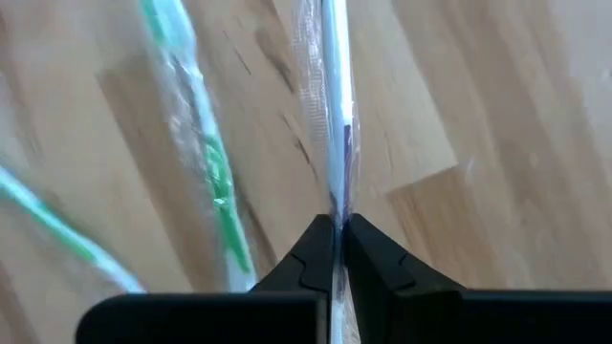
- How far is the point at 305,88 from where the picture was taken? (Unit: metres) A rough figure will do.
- 0.13 m
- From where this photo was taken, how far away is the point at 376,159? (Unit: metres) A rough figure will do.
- 0.13 m
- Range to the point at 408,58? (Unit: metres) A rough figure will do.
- 0.13 m
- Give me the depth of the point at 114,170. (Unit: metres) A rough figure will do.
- 0.14 m
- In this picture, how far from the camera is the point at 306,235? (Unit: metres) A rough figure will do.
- 0.09 m
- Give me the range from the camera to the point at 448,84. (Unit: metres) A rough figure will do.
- 0.13 m
